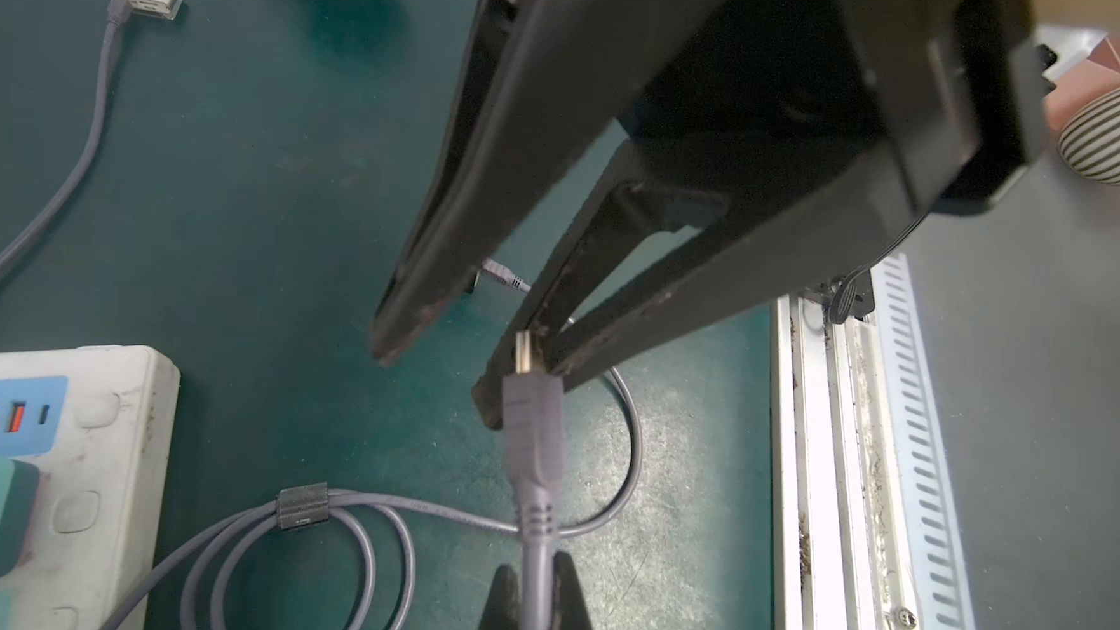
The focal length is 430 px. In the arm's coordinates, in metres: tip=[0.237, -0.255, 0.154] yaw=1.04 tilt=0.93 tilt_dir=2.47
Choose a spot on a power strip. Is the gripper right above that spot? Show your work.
Power strip: at (74, 411)
Spot straight below the gripper: (515, 590)
Offset right in the picture ≈ -0.181 m
Offset up in the picture ≈ 0.065 m
Picture right, in the arm's axes = (cos(yaw), sin(yaw)) = (cos(1.04), sin(1.04)) = (0.506, 0.862)
Picture up, in the arm's axes = (-sin(yaw), cos(yaw)) = (-0.862, 0.506)
Move = offset right · picture right + offset up · picture up = -0.181 · (0.506, 0.862) + 0.065 · (-0.862, 0.506) = (-0.148, -0.123) m
New position = tip + move = (0.237, -0.255) + (-0.148, -0.123) = (0.089, -0.378) m
Length of the move = √((-0.148)² + (-0.123)²) = 0.192 m
Lined up (within 0.02 m)? 0.192 ≥ 0.02, so no
